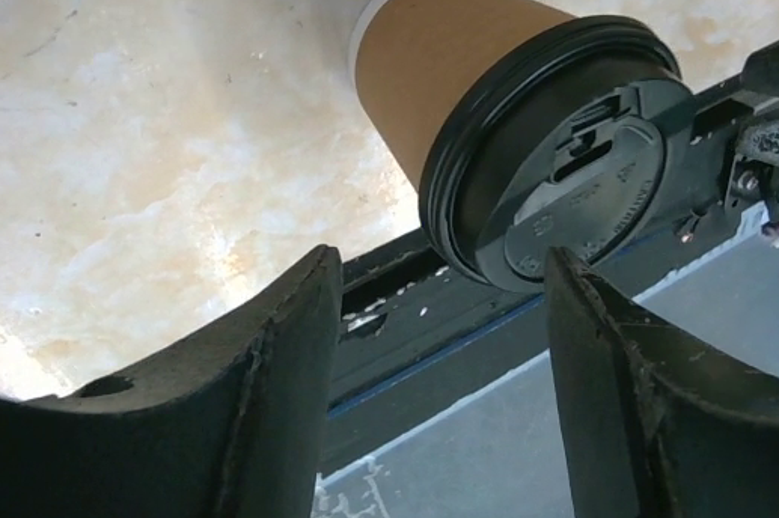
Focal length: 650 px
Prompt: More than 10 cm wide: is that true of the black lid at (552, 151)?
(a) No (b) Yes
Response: a

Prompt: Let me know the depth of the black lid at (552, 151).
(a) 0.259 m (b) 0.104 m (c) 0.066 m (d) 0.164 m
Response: d

